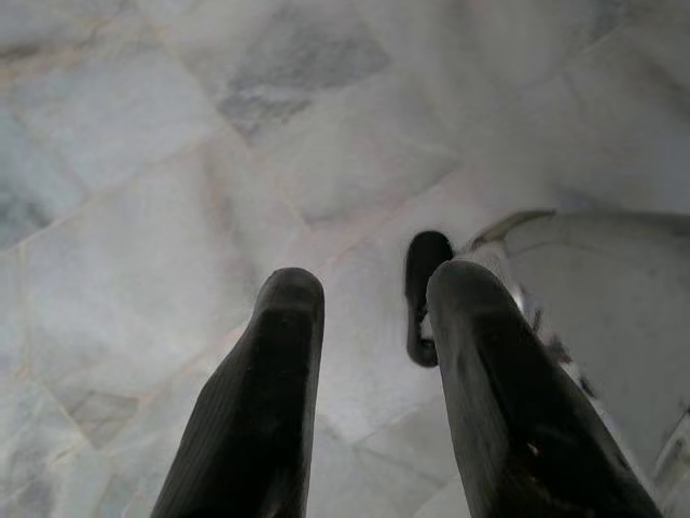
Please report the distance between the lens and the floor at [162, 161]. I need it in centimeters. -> 64.4 cm.
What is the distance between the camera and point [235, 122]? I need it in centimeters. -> 64.0 cm.
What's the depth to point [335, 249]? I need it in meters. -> 0.645 m.
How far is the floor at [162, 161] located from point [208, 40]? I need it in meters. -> 0.191 m.
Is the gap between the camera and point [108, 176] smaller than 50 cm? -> No.
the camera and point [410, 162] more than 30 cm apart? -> Yes.
